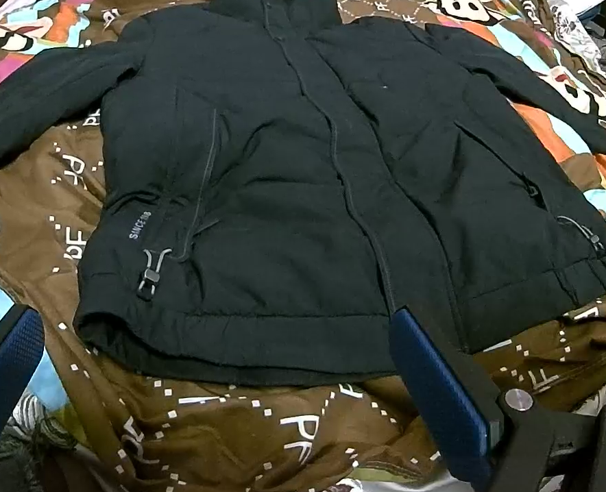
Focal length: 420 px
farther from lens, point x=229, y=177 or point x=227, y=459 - Point x=229, y=177
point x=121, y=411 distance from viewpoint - 7.7 inches
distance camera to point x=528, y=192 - 14.9 inches
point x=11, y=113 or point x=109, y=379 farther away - Point x=11, y=113
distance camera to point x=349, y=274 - 11.5 inches
